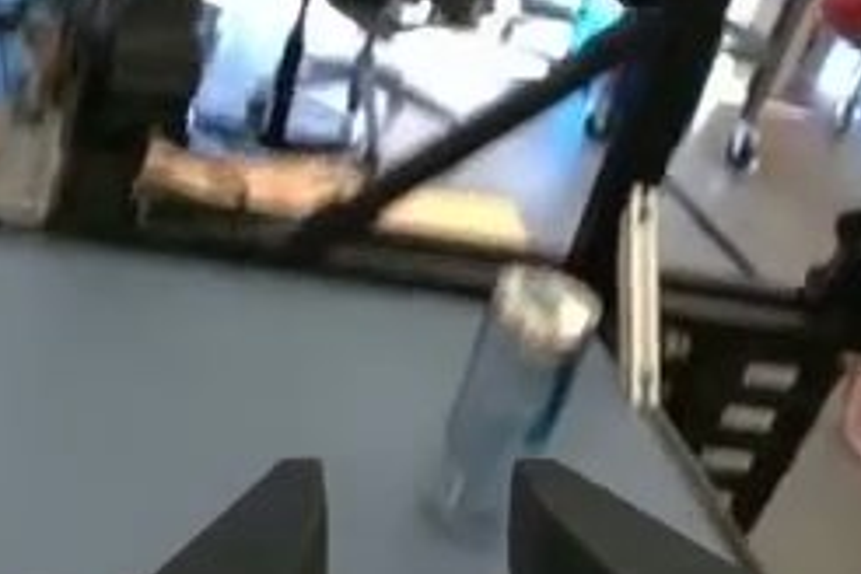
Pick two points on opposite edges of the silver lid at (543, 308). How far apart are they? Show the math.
True span: about 4.9 cm
Edges: (498, 286), (589, 332)
Span in pixels = sqrt((589 - 498)^2 + (332 - 286)^2) = 102 px
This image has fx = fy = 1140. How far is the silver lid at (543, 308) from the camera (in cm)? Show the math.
Depth = focal length * true span / span in pixels = 1140 * 4.9 / 102 = 54.8 cm
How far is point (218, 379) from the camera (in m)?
0.67
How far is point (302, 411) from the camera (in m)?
0.66
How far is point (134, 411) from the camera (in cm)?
61.5
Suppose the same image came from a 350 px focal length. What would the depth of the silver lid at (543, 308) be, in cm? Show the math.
Depth = focal length * true span / span in pixels = 350 * 4.9 / 102 = 16.8 cm
